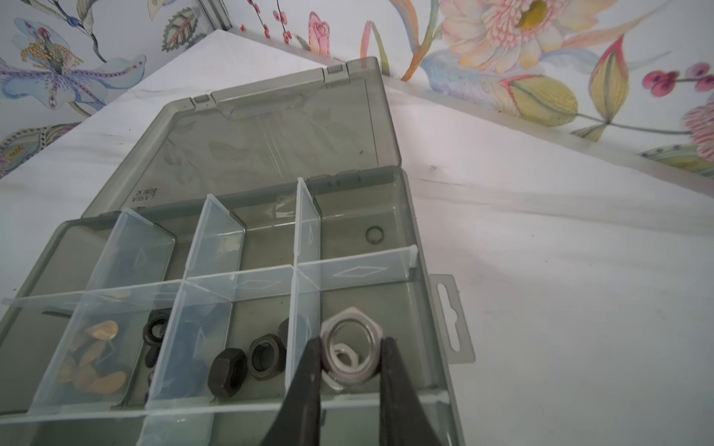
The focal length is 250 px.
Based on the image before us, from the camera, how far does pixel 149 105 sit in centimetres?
38.8

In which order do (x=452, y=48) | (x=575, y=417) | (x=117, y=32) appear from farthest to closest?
1. (x=117, y=32)
2. (x=452, y=48)
3. (x=575, y=417)

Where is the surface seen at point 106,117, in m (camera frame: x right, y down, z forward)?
(-0.382, -0.137, 0.396)

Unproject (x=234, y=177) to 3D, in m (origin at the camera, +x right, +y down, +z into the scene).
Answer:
(-0.123, -0.033, 0.272)

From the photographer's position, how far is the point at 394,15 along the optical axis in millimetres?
290

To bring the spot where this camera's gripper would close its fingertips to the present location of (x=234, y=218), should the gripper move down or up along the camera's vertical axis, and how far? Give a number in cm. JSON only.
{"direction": "up", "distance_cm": 4.4}

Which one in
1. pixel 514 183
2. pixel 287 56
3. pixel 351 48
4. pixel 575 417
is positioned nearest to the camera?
pixel 575 417

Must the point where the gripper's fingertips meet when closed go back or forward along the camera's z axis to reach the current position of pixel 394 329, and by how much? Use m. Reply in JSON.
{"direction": "forward", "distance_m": 0.078}

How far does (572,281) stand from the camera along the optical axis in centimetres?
17.0

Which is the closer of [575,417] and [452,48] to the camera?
[575,417]

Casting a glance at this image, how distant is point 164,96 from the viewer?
1.292 ft

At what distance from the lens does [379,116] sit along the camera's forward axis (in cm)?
25.0

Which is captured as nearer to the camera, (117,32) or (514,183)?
(514,183)

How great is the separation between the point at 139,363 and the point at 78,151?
344 mm

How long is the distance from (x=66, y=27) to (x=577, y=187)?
69.4 centimetres

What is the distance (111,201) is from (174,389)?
0.691 ft

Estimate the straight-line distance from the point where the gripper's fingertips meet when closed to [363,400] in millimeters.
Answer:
32

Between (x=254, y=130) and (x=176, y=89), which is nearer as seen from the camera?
(x=254, y=130)

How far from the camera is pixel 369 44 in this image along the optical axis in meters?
0.338

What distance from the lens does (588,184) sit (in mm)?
201

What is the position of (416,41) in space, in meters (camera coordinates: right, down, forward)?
(0.081, -0.185, 0.293)

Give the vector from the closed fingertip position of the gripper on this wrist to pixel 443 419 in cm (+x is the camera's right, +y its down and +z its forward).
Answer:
(4.5, 3.9, 2.0)

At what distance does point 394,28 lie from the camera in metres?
0.301

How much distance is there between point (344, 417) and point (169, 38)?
643mm

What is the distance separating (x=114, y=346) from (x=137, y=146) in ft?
0.721

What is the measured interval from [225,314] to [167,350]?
0.053 m

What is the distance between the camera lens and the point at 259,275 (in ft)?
0.507
